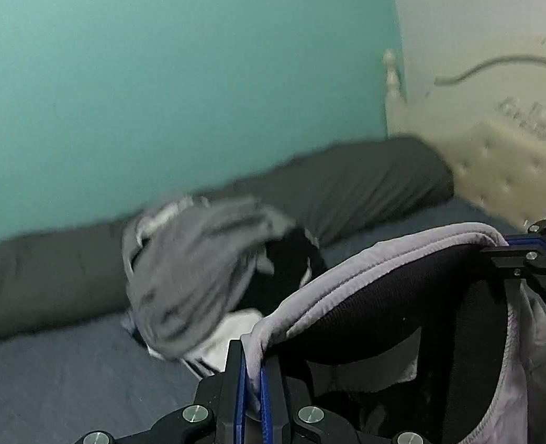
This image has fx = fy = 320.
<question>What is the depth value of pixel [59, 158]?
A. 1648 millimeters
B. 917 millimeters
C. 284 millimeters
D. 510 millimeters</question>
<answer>B.</answer>
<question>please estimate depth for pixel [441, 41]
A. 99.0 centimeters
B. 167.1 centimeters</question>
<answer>A.</answer>
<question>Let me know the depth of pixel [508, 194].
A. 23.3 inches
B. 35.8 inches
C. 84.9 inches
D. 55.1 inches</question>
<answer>B.</answer>
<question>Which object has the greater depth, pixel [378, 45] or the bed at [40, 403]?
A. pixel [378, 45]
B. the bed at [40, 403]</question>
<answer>A.</answer>
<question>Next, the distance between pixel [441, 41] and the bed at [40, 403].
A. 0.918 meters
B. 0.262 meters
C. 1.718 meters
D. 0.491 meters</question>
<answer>C.</answer>
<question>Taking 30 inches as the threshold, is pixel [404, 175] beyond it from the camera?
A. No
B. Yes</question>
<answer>B.</answer>
